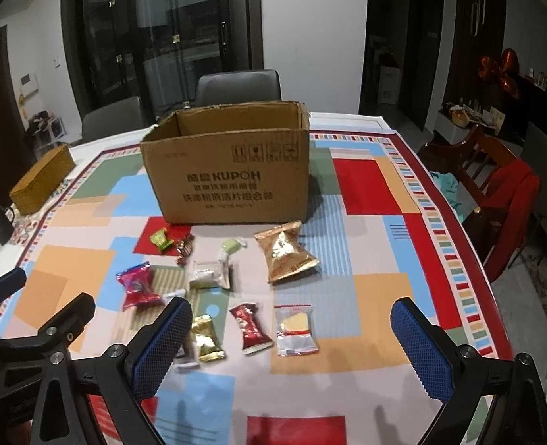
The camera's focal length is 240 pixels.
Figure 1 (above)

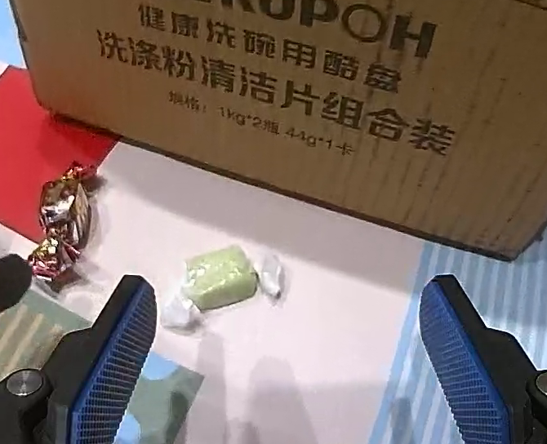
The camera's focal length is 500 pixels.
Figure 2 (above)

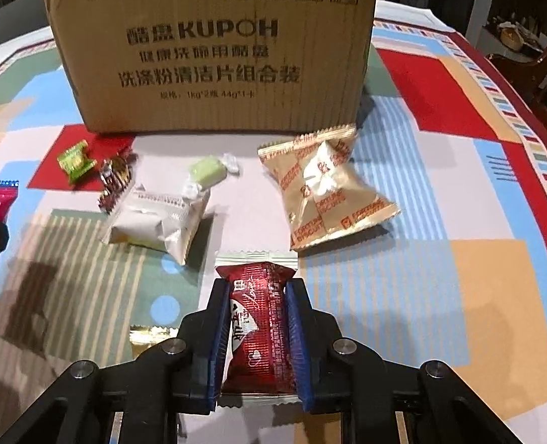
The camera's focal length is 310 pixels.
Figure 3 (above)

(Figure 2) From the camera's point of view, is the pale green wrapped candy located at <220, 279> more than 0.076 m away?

yes

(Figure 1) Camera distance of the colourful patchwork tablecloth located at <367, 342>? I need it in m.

0.238

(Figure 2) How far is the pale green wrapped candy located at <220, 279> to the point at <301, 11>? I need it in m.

0.095

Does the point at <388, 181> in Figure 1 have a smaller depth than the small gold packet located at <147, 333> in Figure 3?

no

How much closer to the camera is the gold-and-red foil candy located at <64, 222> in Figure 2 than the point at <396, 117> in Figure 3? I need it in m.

0.077

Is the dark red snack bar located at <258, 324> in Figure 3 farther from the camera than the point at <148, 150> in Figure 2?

no

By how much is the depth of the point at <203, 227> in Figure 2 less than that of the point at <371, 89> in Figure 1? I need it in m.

2.773

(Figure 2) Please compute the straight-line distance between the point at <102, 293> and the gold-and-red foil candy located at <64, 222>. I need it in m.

0.031

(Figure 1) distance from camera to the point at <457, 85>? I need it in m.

1.635

